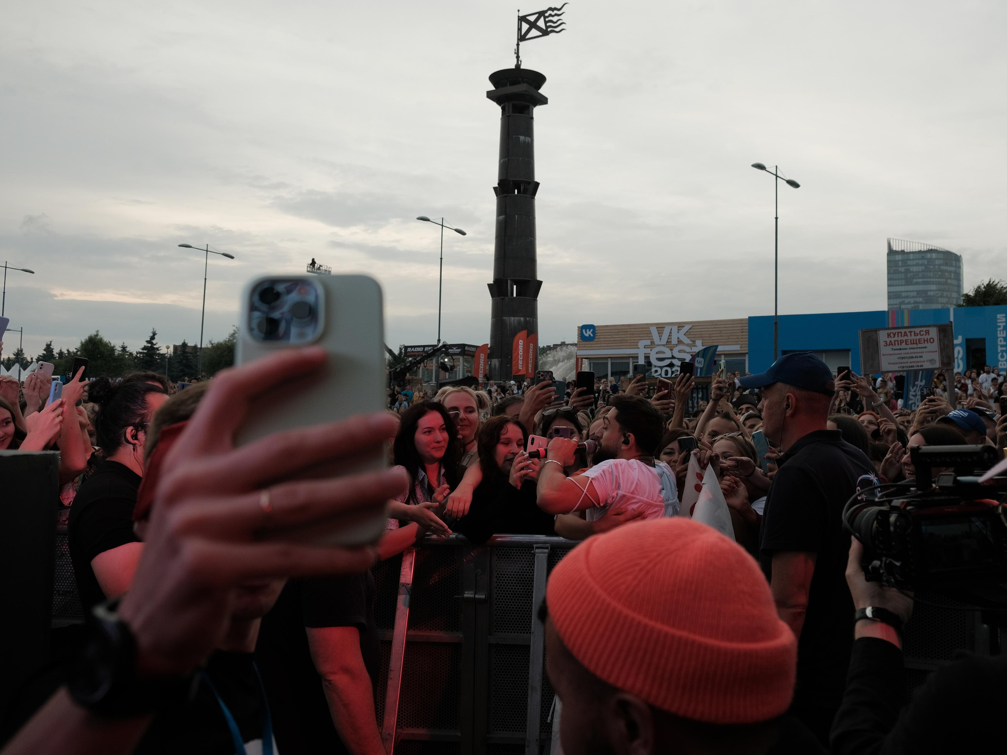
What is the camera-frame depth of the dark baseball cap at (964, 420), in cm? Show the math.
Edges: (940, 417), (986, 435)
Physical span across the line of sight ≈ 24.0 cm
Span in pixels = sqrt((986 - 940)^2 + (435 - 417)^2) = 49 px
Focal length ≈ 850 px
Depth = focal length * physical span / span in pixels = 850 * 24.0 / 49 = 416.3 cm
